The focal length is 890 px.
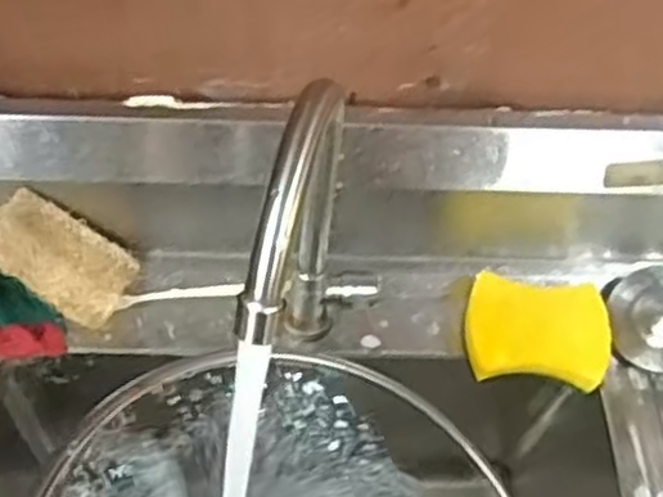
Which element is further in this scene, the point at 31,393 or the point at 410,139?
the point at 31,393

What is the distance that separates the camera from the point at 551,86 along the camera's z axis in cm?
64.0

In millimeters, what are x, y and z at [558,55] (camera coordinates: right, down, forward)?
(152, -129, 619)

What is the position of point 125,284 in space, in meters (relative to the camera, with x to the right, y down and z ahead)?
(-0.152, 0.027, 0.649)

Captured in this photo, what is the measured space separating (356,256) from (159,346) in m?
0.166

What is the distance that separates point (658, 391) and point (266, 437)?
0.322m

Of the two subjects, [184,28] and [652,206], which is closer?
[184,28]

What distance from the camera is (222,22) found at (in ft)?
1.895

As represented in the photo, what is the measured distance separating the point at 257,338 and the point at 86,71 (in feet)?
0.997

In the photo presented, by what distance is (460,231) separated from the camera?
0.713 metres

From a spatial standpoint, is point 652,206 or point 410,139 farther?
point 652,206

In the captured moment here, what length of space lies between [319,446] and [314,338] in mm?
155

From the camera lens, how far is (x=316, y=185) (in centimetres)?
53.8

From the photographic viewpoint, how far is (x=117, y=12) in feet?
1.882

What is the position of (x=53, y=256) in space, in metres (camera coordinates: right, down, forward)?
(-0.193, 0.006, 0.610)

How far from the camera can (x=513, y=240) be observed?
0.711 metres

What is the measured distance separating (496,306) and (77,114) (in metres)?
0.327

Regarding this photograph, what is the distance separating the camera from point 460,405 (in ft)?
3.071

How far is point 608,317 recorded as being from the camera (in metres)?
0.673

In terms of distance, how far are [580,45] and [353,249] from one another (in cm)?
22.2

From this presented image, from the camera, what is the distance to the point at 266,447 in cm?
51.2
